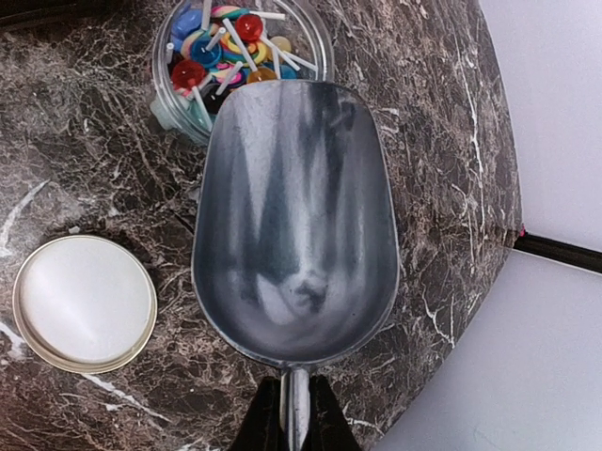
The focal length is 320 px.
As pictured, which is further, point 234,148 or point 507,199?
point 507,199

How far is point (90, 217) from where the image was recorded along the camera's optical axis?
0.495ft

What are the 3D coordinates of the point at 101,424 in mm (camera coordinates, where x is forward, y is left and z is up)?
(168, 134, -139)

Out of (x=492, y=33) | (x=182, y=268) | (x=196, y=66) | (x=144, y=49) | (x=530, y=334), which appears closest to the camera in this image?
(x=196, y=66)

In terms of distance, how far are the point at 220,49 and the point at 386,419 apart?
0.45 m

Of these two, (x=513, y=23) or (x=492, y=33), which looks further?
(x=492, y=33)

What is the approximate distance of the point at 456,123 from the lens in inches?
12.67

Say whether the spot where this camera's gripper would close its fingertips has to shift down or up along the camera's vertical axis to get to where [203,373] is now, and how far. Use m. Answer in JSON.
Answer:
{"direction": "down", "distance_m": 0.053}

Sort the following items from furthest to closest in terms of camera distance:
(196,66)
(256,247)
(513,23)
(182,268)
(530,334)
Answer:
(530,334), (513,23), (182,268), (196,66), (256,247)

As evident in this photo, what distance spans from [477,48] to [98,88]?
427 mm

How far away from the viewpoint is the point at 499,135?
40.0 cm

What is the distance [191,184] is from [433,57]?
0.892 feet

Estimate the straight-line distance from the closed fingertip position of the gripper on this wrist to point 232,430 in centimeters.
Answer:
19.2

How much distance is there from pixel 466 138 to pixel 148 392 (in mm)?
408

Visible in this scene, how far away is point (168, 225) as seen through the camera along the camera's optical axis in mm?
177

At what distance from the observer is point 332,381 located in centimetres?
28.7

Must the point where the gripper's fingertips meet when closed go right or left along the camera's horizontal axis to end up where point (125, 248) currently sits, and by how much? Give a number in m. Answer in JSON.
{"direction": "left", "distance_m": 0.094}

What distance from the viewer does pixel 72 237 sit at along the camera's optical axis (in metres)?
0.14

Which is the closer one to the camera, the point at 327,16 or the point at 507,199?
the point at 327,16

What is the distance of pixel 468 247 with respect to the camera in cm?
39.2

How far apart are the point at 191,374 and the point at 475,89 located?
0.43m

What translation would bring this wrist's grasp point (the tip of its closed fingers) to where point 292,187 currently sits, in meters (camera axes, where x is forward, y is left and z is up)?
(0.010, 0.000, 0.064)

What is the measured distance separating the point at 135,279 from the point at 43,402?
114 mm

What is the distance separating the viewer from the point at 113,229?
0.16 m

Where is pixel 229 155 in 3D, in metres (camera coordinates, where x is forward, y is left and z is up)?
(0.106, 0.021, 0.024)

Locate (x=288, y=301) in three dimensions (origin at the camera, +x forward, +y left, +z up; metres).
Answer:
(0.095, 0.001, -0.023)

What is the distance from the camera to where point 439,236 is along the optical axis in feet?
1.11
